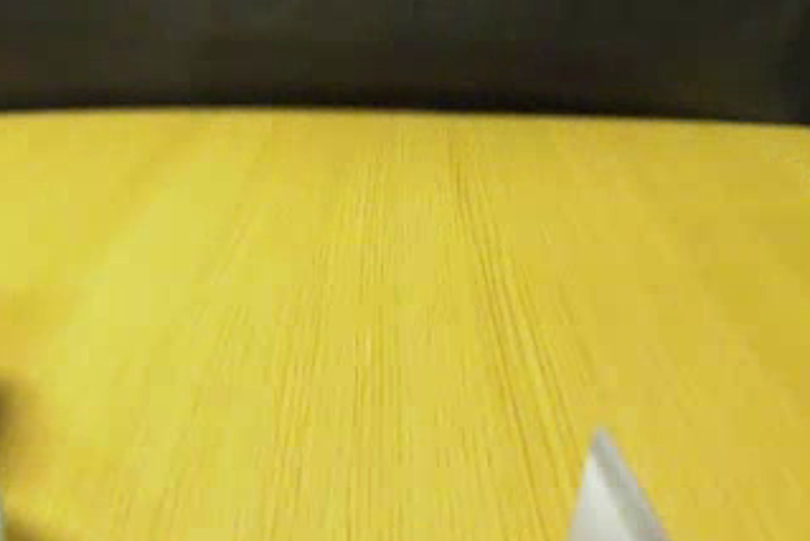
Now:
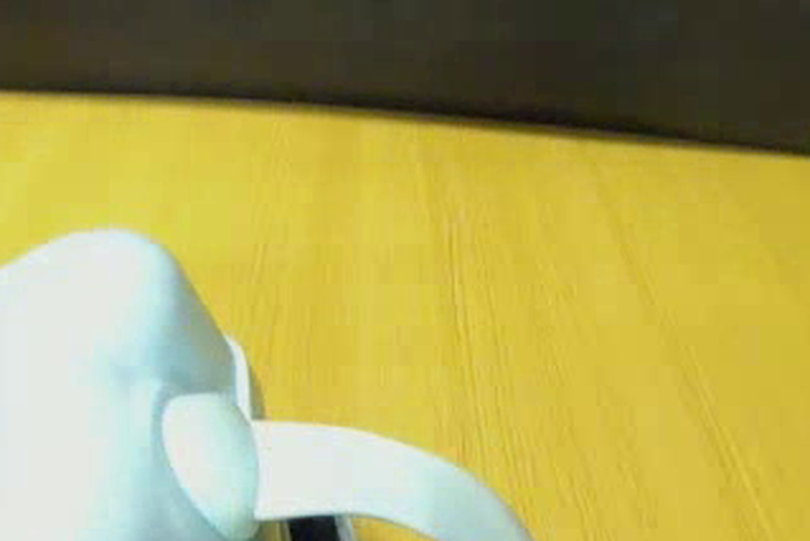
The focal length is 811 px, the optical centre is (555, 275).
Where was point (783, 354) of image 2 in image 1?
[620, 275]
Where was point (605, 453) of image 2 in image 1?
[304, 348]
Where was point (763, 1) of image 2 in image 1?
out of view
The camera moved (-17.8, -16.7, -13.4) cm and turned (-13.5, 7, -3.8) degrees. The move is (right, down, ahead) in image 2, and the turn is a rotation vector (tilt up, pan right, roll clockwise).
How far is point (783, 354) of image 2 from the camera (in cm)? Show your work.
In image 1: (620, 275)
Lens distortion: too large to triangulate
Depth by eye ≈ 56.3 cm
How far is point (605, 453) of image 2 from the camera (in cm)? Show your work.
In image 1: (304, 348)
Lens distortion: too large to triangulate
Depth by eye ≈ 45.5 cm
